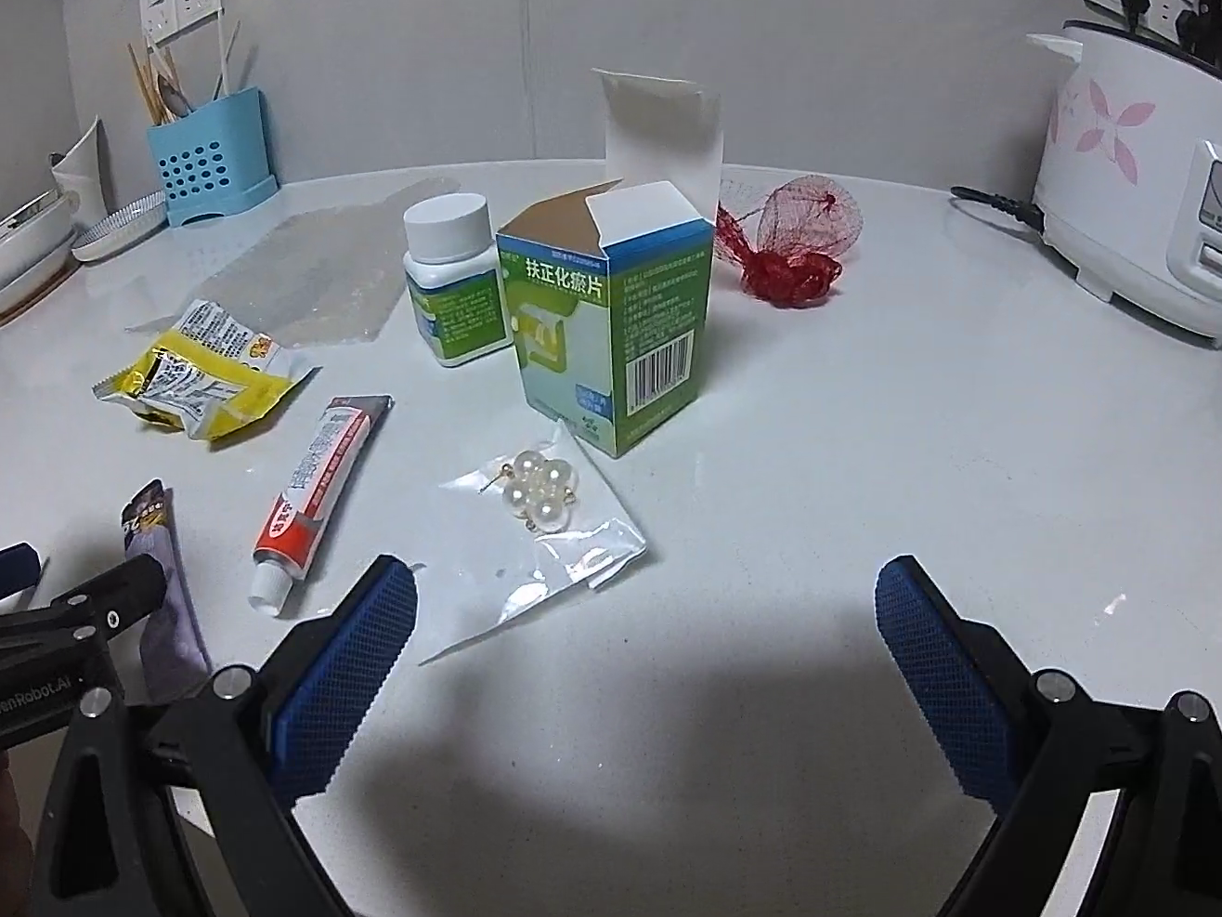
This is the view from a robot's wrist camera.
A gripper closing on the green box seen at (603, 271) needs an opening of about 6.8 cm.
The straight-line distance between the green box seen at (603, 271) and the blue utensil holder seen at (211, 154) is 57.7 cm.
